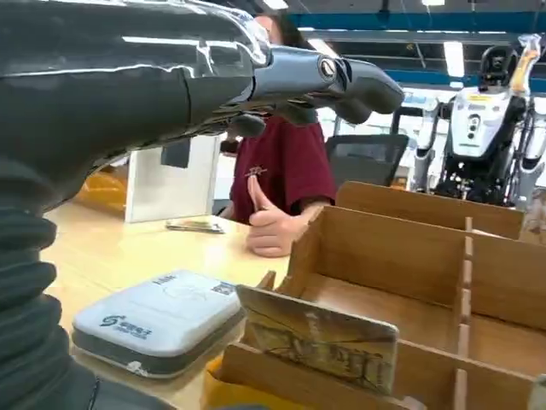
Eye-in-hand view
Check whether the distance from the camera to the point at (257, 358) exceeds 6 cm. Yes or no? yes
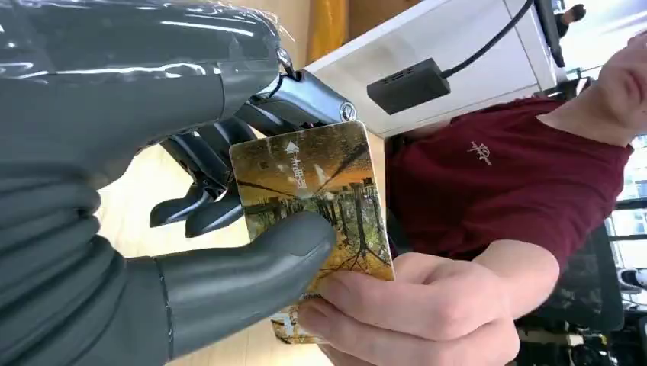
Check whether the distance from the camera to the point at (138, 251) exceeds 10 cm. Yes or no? yes
